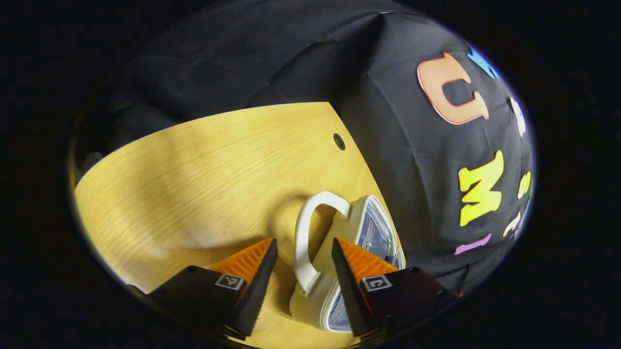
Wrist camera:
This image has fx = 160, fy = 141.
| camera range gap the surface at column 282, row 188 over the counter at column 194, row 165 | 76 mm. |
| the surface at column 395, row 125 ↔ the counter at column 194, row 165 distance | 524 mm. |
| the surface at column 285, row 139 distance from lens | 225 mm. |
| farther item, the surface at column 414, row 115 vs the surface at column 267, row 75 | The surface at column 267, row 75. |
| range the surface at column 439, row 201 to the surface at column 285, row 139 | 621 mm. |
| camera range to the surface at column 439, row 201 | 442 mm. |
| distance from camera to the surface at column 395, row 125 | 421 mm. |
